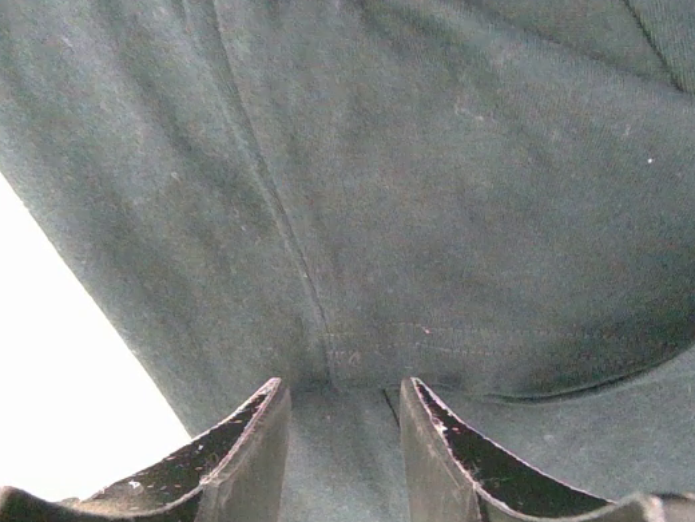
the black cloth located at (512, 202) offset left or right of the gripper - 4.2 cm to the right
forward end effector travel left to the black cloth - 2.4 cm
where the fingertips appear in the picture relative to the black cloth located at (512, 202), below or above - below
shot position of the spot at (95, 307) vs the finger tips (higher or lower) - higher
